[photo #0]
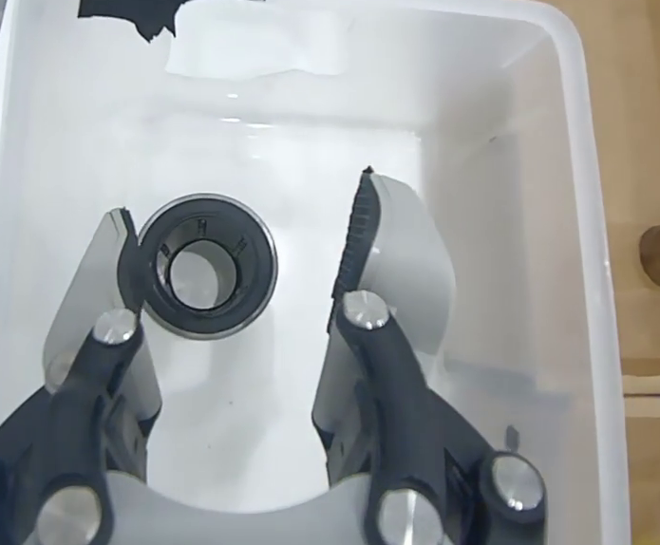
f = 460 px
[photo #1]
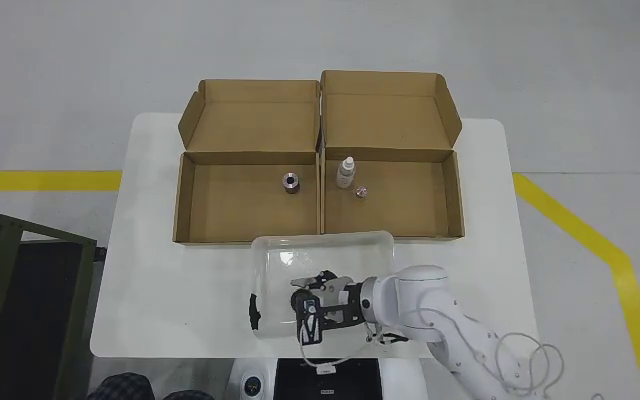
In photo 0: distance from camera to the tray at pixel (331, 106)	227 millimetres
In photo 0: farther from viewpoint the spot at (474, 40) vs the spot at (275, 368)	the spot at (275, 368)
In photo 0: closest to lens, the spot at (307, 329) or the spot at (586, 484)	the spot at (586, 484)
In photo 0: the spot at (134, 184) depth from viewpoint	213 millimetres
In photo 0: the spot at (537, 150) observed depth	179 millimetres
